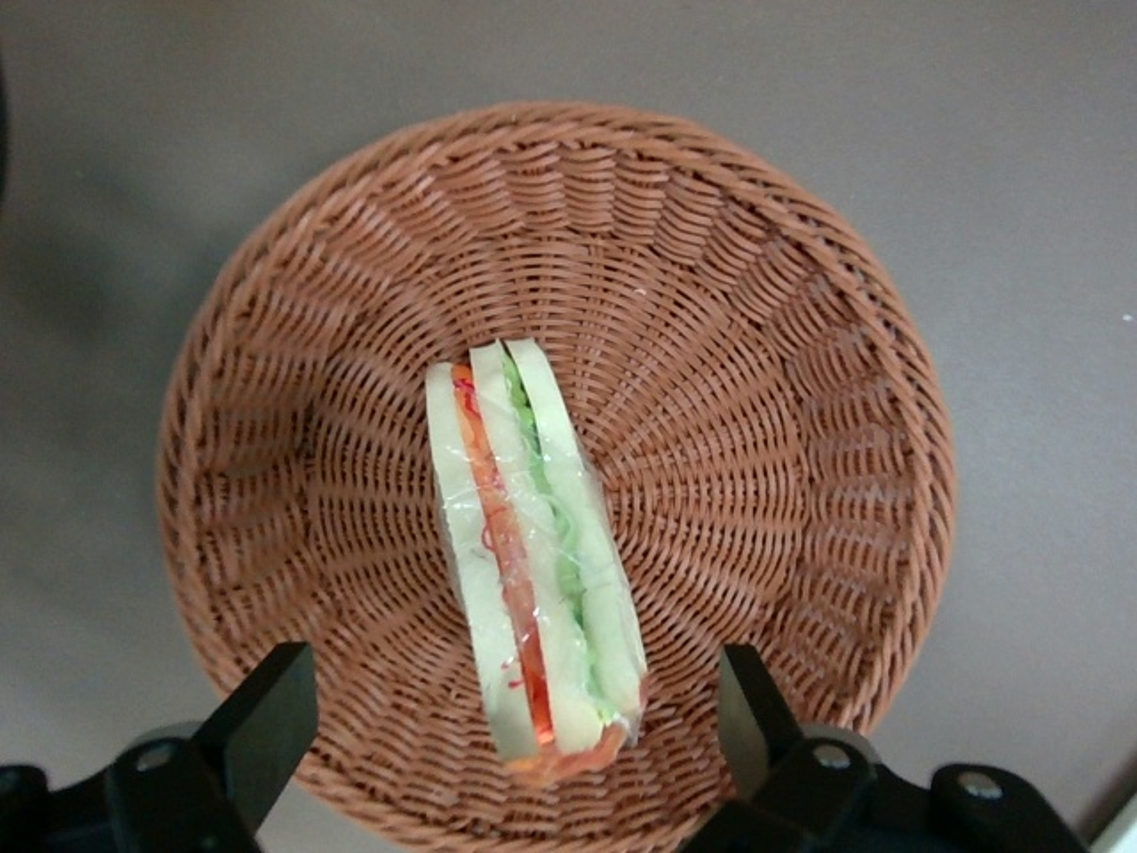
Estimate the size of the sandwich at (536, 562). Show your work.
Real size ≈ 15.1 cm
Edge pixels: (485, 346), (586, 770)
Apparent size = √((586 − 485)² + (770 − 346)²) = 436 px
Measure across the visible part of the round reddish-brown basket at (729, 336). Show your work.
Real size ≈ 28.8 cm
Edge pixels: (159, 477), (953, 477)
Apparent size = 953 − 159 = 794 px
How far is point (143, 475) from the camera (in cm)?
30.9
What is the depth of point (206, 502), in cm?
26.0
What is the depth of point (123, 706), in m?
0.33
